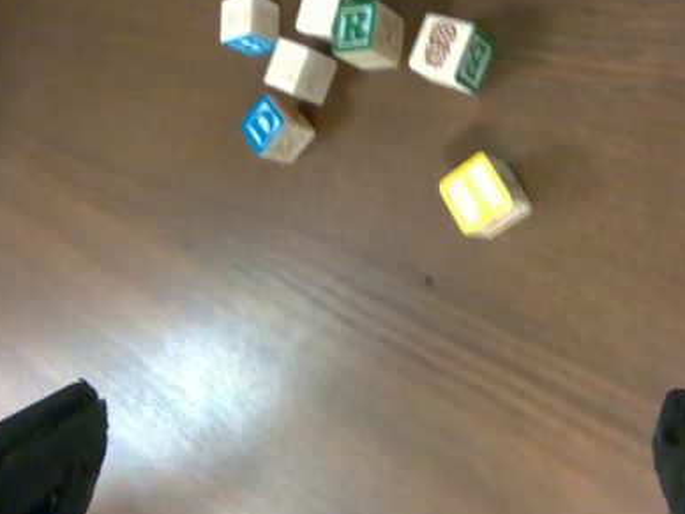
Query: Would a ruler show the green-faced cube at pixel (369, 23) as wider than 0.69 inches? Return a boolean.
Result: True
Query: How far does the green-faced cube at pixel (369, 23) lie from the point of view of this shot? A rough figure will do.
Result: About 0.33 metres.
